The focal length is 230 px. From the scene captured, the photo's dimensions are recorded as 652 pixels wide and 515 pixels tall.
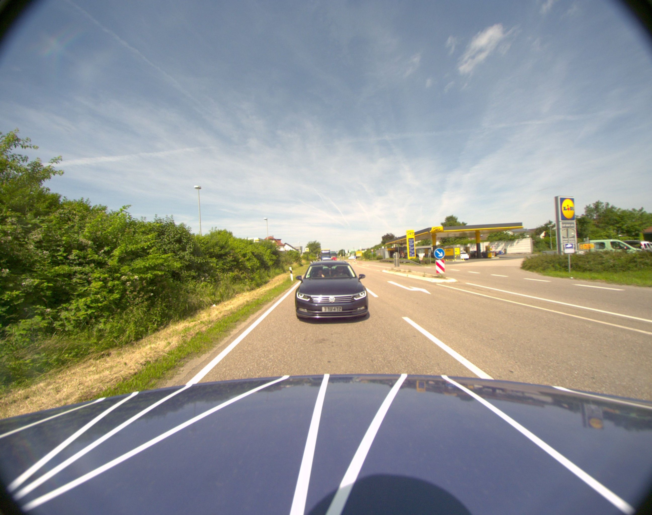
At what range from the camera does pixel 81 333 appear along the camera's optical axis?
5.44 metres

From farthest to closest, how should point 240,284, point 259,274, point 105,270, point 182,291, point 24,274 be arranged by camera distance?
point 259,274 > point 240,284 > point 182,291 > point 105,270 > point 24,274

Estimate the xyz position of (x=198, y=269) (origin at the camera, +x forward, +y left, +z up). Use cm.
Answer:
(1116, 627, -47)

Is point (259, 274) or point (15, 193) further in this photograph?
point (259, 274)

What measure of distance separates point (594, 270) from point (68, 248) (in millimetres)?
23711

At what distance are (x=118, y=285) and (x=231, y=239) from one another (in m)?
11.6

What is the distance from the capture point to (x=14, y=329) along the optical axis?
4693 millimetres

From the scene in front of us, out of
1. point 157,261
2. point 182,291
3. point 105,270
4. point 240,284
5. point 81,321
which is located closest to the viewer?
point 81,321

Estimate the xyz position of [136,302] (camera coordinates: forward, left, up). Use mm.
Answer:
(6539, 5446, -1211)

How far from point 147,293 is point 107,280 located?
0.98 metres

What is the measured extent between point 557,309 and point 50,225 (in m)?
13.3

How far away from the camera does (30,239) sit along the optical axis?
5741 millimetres

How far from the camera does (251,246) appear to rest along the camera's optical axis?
19728mm

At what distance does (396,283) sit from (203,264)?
10123mm

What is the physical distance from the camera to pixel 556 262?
1552 cm

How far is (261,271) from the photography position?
17.7 metres

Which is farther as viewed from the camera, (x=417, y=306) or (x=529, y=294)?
(x=529, y=294)

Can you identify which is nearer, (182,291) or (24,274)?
(24,274)

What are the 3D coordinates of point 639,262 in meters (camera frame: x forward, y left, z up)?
(12.09, -16.48, -0.12)

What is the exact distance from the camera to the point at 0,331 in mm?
4702

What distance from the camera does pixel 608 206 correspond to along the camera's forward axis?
55.2 m

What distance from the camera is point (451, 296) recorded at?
8.79m

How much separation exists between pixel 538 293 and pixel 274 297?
35.4ft
